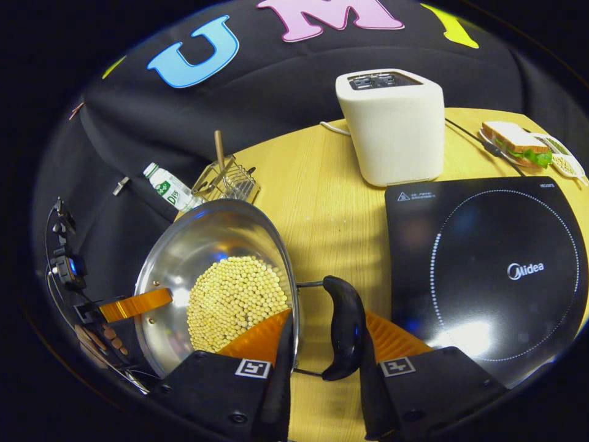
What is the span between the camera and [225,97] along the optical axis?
495mm

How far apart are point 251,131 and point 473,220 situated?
2.229 ft

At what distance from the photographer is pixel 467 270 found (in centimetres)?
11.7

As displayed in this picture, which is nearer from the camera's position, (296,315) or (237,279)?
(296,315)

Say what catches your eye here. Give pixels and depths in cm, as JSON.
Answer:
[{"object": "toaster", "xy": [392, 126], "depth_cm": 17.6}, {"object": "pot", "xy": [217, 276], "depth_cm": 24.8}, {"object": "induction cooktop", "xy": [487, 270], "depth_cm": 10.4}, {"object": "table", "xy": [327, 209], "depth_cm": 29.9}]

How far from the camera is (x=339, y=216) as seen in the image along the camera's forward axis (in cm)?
28.0

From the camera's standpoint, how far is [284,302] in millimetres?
187

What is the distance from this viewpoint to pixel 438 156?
197 mm

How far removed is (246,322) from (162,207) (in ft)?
2.845

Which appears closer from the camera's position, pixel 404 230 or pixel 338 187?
pixel 404 230

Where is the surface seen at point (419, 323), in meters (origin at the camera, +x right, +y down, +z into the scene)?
(0.098, 0.096, 0.115)

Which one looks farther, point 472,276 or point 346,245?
point 346,245

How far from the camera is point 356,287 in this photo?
208mm

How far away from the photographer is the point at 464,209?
0.482 ft

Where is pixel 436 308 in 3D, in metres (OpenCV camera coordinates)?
(0.114, 0.083, 0.115)

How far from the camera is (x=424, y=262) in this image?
0.145 m

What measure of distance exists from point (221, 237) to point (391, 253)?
20.7cm

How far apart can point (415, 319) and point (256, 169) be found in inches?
18.85
